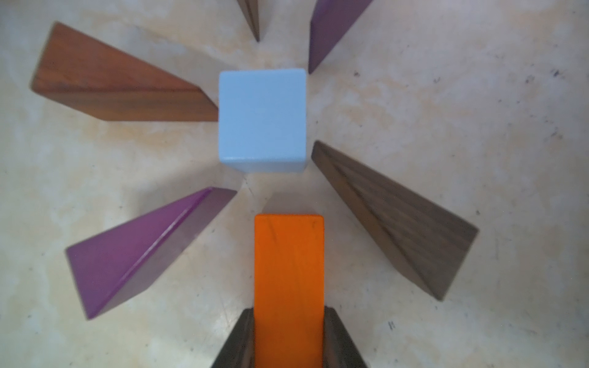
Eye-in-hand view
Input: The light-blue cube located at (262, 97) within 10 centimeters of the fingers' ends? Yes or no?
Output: Yes.
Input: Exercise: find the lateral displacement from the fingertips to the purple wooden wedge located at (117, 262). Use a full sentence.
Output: To be in line with the purple wooden wedge located at (117, 262), the fingertips should slide 6.2 centimeters to the left.
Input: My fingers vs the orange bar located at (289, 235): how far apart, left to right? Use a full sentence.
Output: The side-to-side move that centers the gripper on the orange bar located at (289, 235) is 0.1 centimeters to the left.
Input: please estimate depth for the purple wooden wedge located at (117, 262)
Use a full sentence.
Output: The purple wooden wedge located at (117, 262) sits 7.3 centimeters from the camera.
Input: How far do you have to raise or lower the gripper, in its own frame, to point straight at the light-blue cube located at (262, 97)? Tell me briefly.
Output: You'd move 8.4 centimeters up.
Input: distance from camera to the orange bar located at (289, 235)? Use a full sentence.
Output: The estimated depth of the orange bar located at (289, 235) from the camera is 8.1 centimeters.
